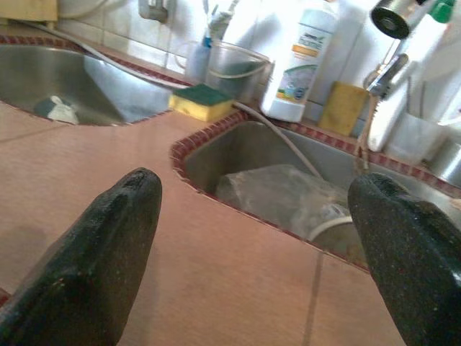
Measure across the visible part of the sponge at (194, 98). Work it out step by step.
True span ≈ 8.8 cm
Edge pixels: (175, 91), (227, 112)
Span in the image = √((227 − 175)² + (112 − 91)²) = 56 px
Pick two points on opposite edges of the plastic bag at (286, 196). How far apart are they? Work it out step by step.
True span ≈ 17.4 cm
Edge pixels: (235, 173), (332, 218)
Span in the image = √((332 − 235)² + (218 − 173)²) = 107 px
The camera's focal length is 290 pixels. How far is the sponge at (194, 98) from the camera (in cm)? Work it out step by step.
Distance from the camera = focal length × true span ÷ span in the image = 290 × 8.8 ÷ 56 = 45.6 cm
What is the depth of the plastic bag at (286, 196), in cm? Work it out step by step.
Distance from the camera = focal length × true span ÷ span in the image = 290 × 17.4 ÷ 107 = 47.2 cm
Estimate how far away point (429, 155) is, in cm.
49.8
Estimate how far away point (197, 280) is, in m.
0.17
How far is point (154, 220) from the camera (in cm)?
9.4
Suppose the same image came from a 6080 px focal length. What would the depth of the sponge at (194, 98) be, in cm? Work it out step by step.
Distance from the camera = focal length × true span ÷ span in the image = 6080 × 8.8 ÷ 56 = 955.4 cm
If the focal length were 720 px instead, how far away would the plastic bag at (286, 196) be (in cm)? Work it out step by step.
Distance from the camera = focal length × true span ÷ span in the image = 720 × 17.4 ÷ 107 = 117.1 cm
